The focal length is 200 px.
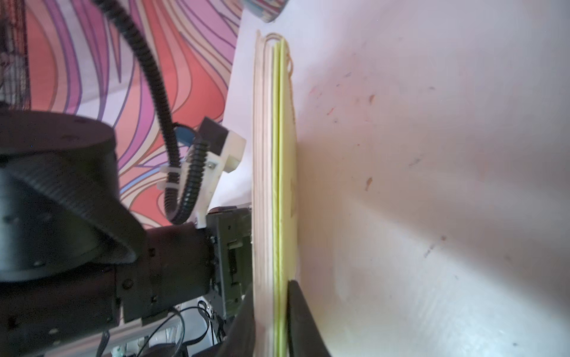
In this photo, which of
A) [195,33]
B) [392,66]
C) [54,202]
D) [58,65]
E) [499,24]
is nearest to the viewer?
[54,202]

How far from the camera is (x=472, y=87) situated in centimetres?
11.7

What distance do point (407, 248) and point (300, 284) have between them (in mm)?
120

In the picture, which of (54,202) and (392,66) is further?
(392,66)

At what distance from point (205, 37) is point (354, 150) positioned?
38.9 cm

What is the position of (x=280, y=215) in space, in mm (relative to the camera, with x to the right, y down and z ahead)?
(2, 14, 79)

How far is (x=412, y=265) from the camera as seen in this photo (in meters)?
0.14

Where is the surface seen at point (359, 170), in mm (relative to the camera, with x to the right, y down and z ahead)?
(72, -6, 171)

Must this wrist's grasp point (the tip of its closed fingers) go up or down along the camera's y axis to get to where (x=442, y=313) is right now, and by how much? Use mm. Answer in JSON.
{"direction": "down", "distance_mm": 27}

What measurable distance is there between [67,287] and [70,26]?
386 mm

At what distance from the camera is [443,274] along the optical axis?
12.4 cm

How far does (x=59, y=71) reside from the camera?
1.034 ft

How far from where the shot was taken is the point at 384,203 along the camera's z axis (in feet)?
0.50

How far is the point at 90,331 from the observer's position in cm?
11.9

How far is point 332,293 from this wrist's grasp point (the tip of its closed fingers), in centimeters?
11.7

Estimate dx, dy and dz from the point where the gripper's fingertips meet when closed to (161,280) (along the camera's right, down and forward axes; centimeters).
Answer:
(-7.6, 1.2, 3.8)

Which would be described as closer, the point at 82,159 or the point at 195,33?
the point at 82,159

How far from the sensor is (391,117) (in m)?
0.15

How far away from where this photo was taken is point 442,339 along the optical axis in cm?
12.3

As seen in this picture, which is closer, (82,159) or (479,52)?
(82,159)

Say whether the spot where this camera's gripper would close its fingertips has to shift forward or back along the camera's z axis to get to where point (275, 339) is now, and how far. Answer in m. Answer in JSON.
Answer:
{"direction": "back", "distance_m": 0.025}

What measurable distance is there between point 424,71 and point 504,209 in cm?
9.1

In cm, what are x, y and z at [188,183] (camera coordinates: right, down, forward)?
(-5.7, 0.3, 13.1)

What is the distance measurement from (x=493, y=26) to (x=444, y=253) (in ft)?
0.41

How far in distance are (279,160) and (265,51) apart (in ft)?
0.13

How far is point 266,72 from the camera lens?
0.08 m

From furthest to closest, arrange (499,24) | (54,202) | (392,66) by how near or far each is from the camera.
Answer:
(392,66) → (499,24) → (54,202)
